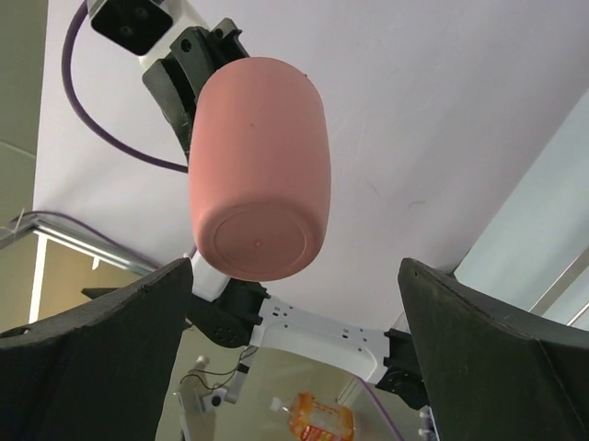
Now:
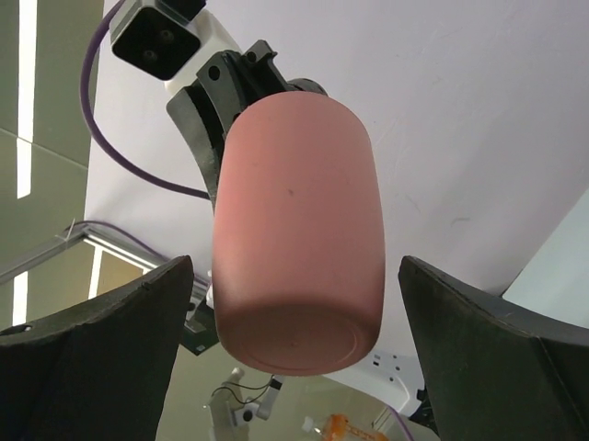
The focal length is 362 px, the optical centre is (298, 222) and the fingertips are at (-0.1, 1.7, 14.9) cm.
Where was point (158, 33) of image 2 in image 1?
[134, 10]
